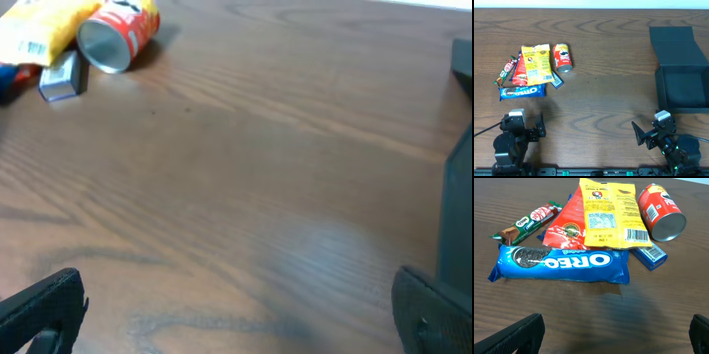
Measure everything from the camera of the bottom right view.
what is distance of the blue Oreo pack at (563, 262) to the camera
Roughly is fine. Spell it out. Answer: Two hundred twelve millimetres.
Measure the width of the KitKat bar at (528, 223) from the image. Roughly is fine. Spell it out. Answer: Thirty-one millimetres.
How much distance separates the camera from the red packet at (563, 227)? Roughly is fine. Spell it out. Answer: Two hundred sixty millimetres.
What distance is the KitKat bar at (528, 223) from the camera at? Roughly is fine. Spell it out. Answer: Two hundred seventy-four millimetres.
